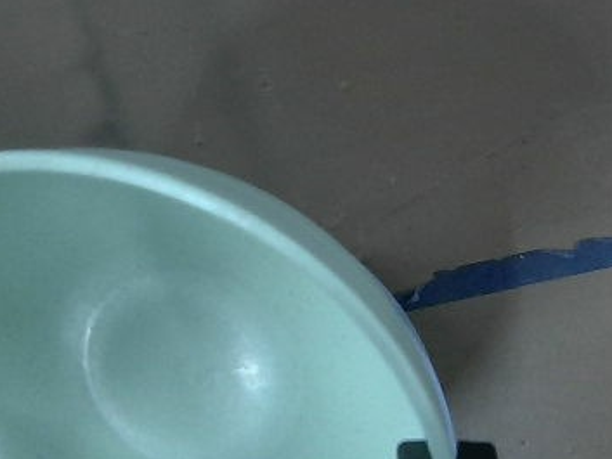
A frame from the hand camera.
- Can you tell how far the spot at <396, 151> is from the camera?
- About 0.228 m
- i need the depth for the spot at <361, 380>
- About 0.173 m
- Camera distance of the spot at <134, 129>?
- About 0.243 m
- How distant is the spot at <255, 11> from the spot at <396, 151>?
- About 0.056 m
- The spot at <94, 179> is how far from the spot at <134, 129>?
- About 0.077 m
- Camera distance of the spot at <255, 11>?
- About 0.225 m
